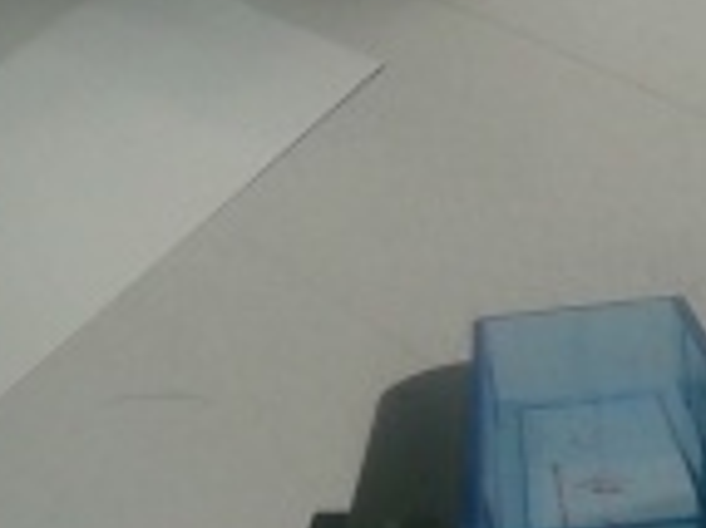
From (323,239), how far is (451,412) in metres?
0.16

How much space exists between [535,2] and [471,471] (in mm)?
230

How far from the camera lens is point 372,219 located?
0.836 feet

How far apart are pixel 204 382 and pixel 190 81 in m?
0.10

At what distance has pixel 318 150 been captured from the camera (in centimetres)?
27.5

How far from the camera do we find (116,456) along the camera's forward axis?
229 mm

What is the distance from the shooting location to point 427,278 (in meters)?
0.24

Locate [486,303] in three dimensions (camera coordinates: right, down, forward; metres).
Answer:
(0.029, 0.009, 0.229)

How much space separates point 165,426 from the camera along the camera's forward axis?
23.0 cm

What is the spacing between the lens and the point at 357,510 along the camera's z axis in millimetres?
80

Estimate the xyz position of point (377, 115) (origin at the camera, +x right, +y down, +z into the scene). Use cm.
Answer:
(0.7, -3.7, 27.8)

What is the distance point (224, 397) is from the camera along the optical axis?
0.23 meters

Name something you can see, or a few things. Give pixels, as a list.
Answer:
- clear blue stamp cap [634, 486]

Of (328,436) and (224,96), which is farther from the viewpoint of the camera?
(224,96)

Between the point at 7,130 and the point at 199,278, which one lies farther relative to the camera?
the point at 7,130

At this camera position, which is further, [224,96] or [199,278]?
[224,96]

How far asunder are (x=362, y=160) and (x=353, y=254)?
0.03 metres

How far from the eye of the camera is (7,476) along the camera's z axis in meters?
0.23
